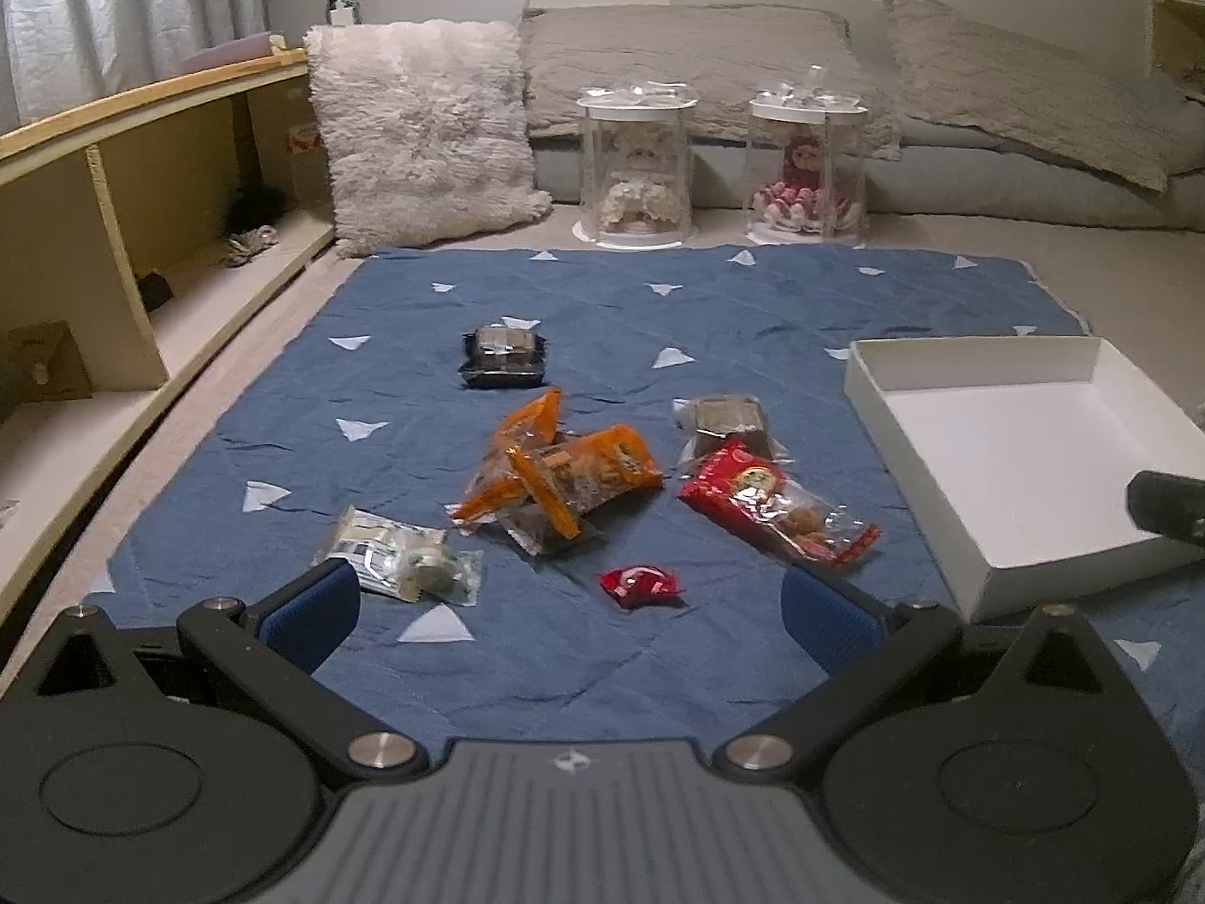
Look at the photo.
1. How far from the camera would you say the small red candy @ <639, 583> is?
0.357m from the camera.
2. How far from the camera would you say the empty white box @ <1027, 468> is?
0.427m from the camera.
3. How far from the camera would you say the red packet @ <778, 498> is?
0.401m from the camera.
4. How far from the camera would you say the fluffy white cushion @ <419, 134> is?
0.839m from the camera.
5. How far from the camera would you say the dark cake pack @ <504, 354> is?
0.566m from the camera.
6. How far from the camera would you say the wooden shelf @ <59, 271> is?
0.465m from the camera.
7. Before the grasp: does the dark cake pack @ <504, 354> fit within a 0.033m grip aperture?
no
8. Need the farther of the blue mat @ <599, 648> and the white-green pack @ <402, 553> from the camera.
The white-green pack lies farther out.
